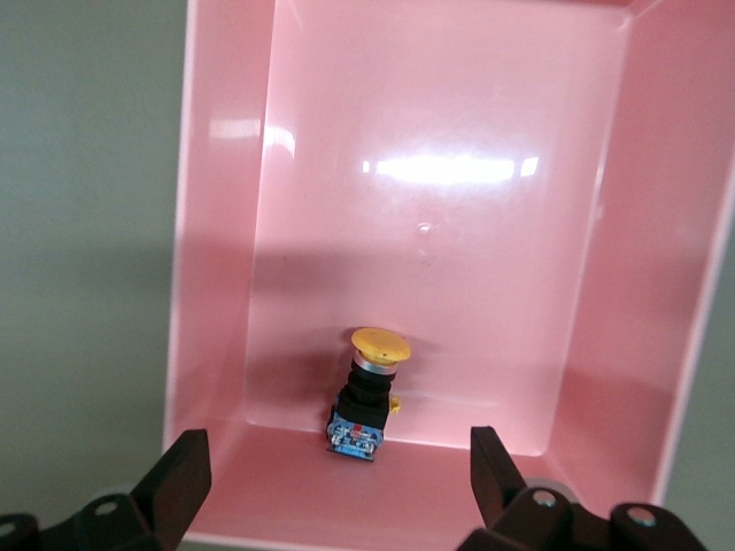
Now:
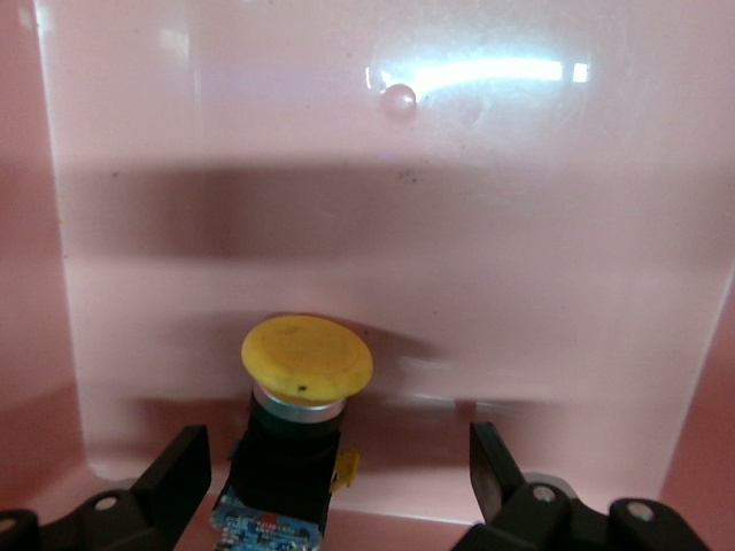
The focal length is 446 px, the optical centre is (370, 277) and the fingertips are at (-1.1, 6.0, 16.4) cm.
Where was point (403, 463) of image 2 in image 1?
[420, 410]
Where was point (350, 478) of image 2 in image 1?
[397, 409]
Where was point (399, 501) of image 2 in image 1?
[416, 434]
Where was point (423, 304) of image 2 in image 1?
[432, 323]
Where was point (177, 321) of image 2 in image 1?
[306, 332]
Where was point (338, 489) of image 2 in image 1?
[391, 414]
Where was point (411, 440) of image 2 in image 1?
[425, 396]
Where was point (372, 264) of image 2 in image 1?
[409, 303]
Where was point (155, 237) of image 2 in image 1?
[301, 287]
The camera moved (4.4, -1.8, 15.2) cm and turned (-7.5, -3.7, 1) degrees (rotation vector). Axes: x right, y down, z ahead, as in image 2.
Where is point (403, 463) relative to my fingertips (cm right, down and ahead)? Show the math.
In image 1: (420, 410)
Lens distortion: small
Corrected for the turn = (420, 410) rotated by (7.5, 3.7, -1) degrees = (449, 348)
Shift in y = 348 - 463 = -115 px
Pixels from centre = 348 - 277 = 71 px
Depth = (focal length · move down - pixels from centre · move ahead) / shift = (446 · (-1.8) - 71 · 15.2) / (-115) = (-802.8 - 1079.2) / (-115) = -1882 / (-115) = 16.4 cm
Right of the camera = (x - centre x) · depth / focal length = (403 - 370) · 16.4 / 446 = 1.2 cm
Down from the camera = (y - centre y) · depth / focal length = (463 - 277) · 16.4 / 446 = 6.8 cm
From the fingertips = (right, down, depth) - fingertips = (1.2, 6.8, 16.4) - (-1.1, 6.0, 16.4) = (2.3, 0.8, 0.0) cm
Would closing now pinch that exact spot? maybe
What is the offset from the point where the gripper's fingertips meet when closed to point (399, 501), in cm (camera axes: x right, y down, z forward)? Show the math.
In image 1: (416, 434)
Lens distortion: small
Corrected for the turn = (416, 434) rotated by (7.5, 3.7, -1) degrees = (445, 371)
Shift in y = 371 - 501 = -130 px
Pixels from centre = 371 - 277 = 94 px
Depth = (focal length · move down - pixels from centre · move ahead) / shift = (446 · (-1.8) - 94 · 15.2) / (-130) = (-802.8 - 1428.8) / (-130) = -2231.6 / (-130) = 17.2 cm
Right of the camera = (x - centre x) · depth / focal length = (399 - 370) · 17.2 / 446 = 1.1 cm
Down from the camera = (y - centre y) · depth / focal length = (501 - 277) · 17.2 / 446 = 8.6 cm
From the fingertips = (right, down, depth) - fingertips = (1.1, 8.6, 17.2) - (-1.1, 6.0, 16.4) = (2.2, 2.6, 0.8) cm
Would closing now pinch that exact spot? no
